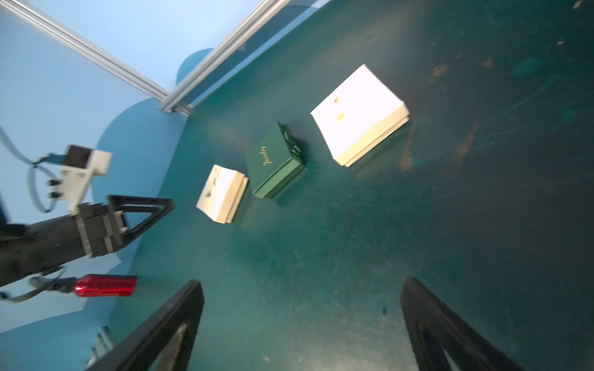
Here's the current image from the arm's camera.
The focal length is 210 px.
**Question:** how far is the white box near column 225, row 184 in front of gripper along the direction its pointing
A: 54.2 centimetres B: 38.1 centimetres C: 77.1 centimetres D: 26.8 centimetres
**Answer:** D

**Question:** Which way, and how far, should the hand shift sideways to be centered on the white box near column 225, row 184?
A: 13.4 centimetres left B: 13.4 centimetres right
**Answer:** A

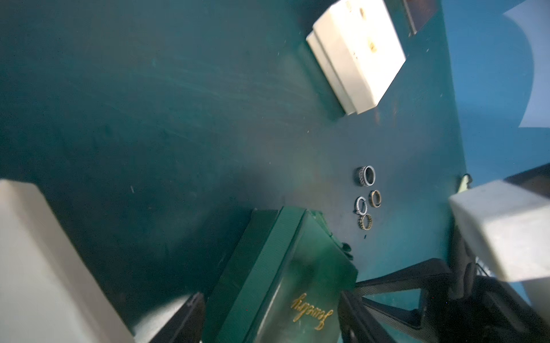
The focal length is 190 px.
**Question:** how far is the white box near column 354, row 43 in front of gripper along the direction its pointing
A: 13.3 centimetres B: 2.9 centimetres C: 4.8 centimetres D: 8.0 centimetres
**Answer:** A

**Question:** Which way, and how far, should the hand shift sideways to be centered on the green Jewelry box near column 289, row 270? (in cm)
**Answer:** 0.9 centimetres right.

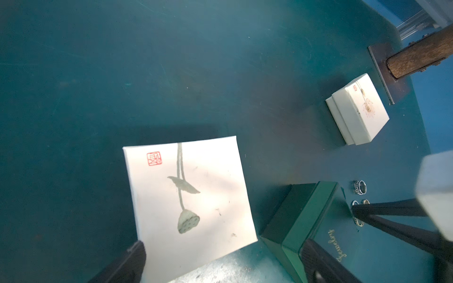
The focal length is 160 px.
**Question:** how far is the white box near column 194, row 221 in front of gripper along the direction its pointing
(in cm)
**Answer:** 1.7 centimetres.

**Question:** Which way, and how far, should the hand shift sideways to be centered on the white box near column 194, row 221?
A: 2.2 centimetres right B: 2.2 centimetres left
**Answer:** B

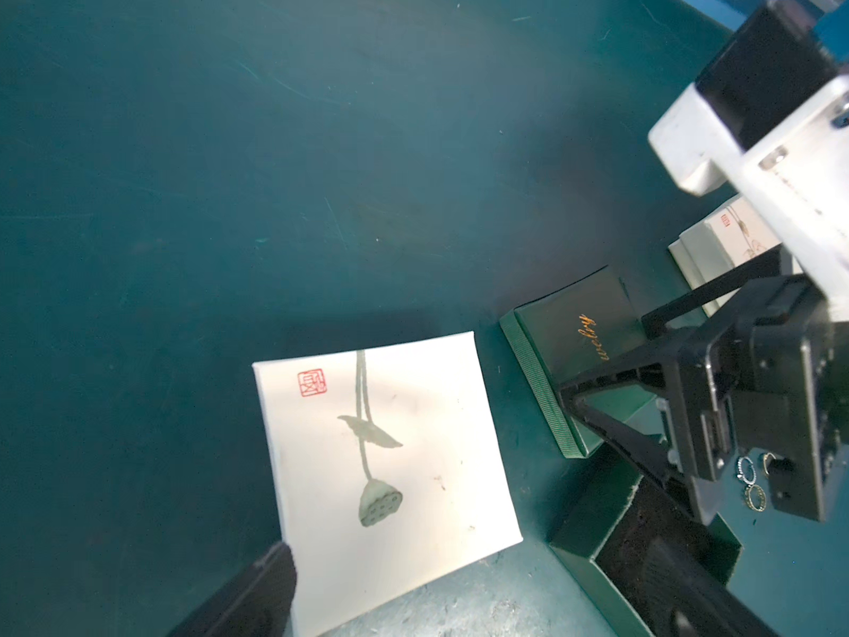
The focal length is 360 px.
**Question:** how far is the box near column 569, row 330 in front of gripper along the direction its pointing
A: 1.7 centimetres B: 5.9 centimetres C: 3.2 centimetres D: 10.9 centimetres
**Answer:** D

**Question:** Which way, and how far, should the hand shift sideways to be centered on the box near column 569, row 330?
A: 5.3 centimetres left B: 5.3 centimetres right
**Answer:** B

